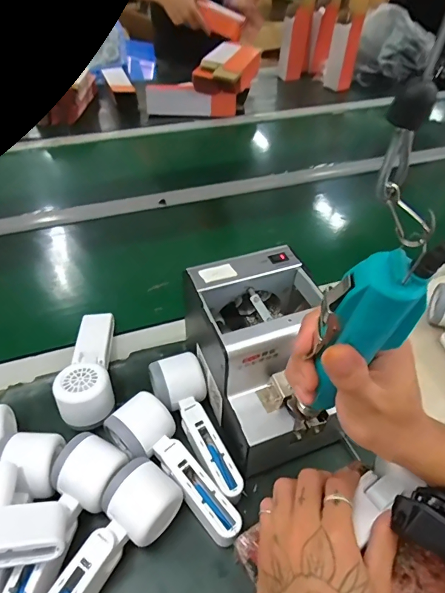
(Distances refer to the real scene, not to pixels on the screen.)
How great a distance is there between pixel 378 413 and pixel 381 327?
76 millimetres

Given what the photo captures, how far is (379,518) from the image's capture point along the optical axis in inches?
12.75

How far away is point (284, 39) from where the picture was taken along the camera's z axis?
1301 mm

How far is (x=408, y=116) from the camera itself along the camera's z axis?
144mm

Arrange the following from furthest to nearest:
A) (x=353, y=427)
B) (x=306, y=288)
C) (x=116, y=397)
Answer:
(x=116, y=397) → (x=306, y=288) → (x=353, y=427)

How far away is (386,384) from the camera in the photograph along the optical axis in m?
0.273

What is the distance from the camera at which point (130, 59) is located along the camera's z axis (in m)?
2.012

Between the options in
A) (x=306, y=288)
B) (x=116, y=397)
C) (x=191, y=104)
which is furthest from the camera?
(x=191, y=104)

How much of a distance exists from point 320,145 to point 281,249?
1.153 m

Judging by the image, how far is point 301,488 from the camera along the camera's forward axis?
0.324 m

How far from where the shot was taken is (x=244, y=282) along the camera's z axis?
42.6 centimetres

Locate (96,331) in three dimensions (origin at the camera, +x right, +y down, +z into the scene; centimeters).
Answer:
(-16.1, 4.5, 51.6)

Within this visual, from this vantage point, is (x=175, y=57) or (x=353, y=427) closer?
(x=353, y=427)

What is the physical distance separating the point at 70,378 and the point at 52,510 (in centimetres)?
13.7

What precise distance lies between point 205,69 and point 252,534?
41.87 inches

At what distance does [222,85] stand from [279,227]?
540mm

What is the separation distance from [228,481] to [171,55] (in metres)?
1.423

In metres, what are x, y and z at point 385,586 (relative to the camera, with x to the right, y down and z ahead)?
(0.118, 0.209, 0.292)

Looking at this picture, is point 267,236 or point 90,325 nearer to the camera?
point 90,325

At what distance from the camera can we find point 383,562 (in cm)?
30.3

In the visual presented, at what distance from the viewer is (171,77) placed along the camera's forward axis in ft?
4.750

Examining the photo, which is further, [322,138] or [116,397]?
[322,138]

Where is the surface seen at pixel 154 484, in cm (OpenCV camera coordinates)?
(-6.3, 17.6, 37.9)
